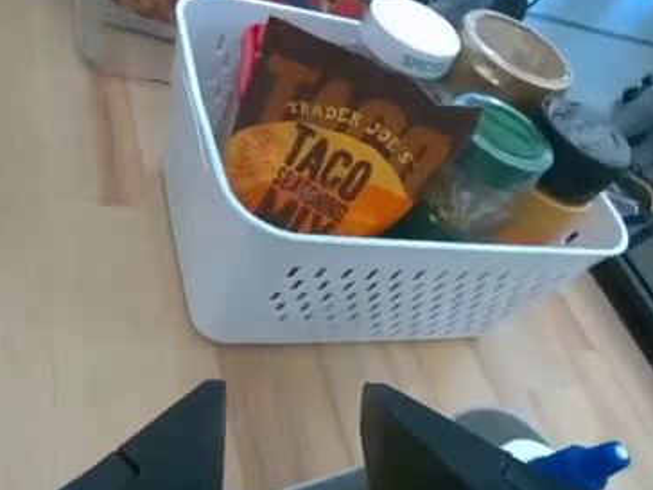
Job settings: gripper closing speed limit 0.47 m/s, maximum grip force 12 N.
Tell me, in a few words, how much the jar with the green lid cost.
Can't tell from the photo.

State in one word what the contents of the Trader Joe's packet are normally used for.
Seasoning

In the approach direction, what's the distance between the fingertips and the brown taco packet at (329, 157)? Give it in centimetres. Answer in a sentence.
Along where the gripper points, the separation between its tips and the brown taco packet at (329, 157) is 13 cm.

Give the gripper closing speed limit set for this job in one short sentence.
The gripper closing speed limit is 0.47 m/s.

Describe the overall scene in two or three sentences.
A white plastic basket with small slots in its side sits on a light wooden surface, holding a Trader Joe's taco seasoning mix packet and several lidded jars. Two dark gripper fingers reach in from the bottom edge, and a blue-tipped object is near the lower right corner. Part of a clear container shows at the top left.

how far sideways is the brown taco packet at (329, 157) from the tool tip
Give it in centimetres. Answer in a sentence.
The side offset from the fingertips to the brown taco packet at (329, 157) works out to 2 cm right.

